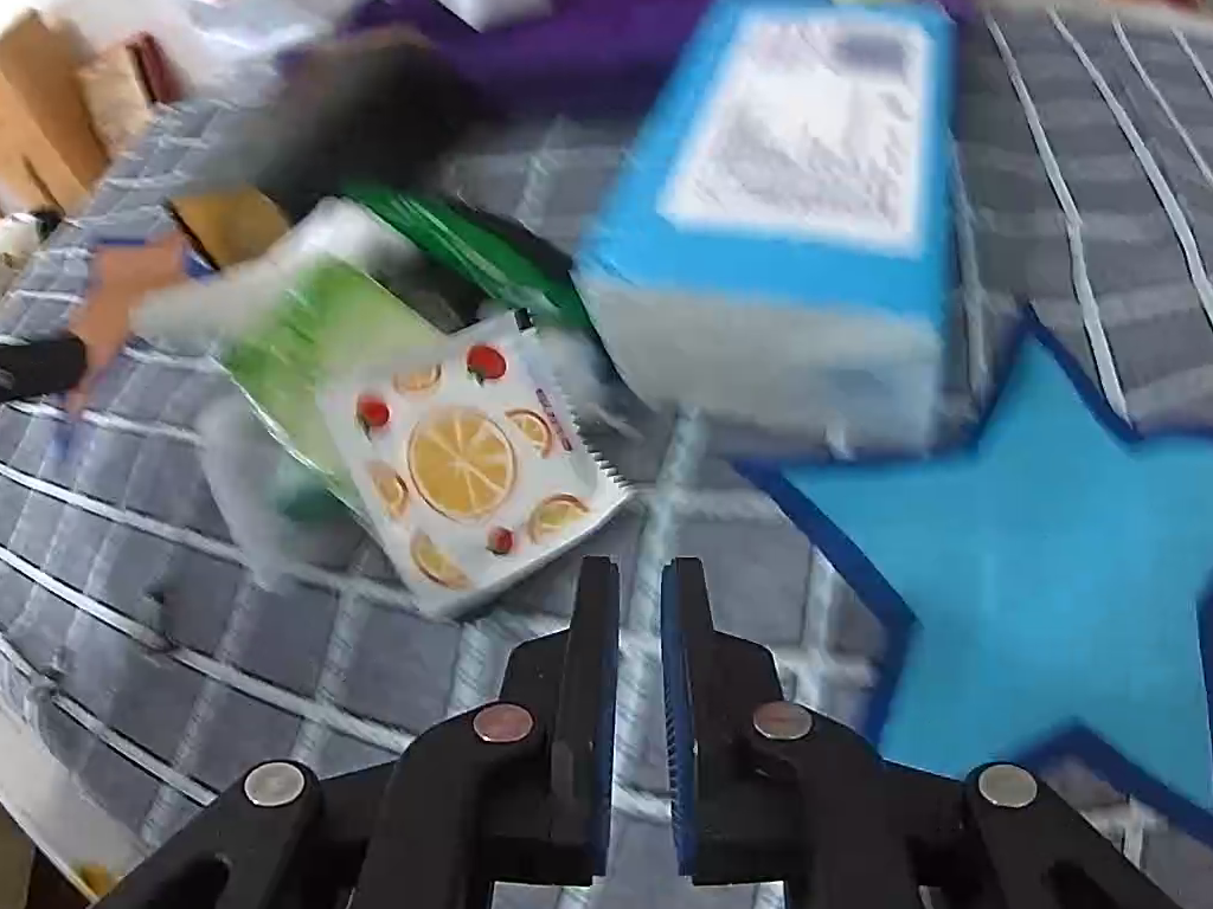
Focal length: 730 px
> If the photo is flipped horizontally, on which side of the blue tissue pack would the blue star appear: left or right?
left
> Sweeping your gaze from the left side of the picture, which of the blue tissue pack or the blue star would you notice earlier?
the blue tissue pack
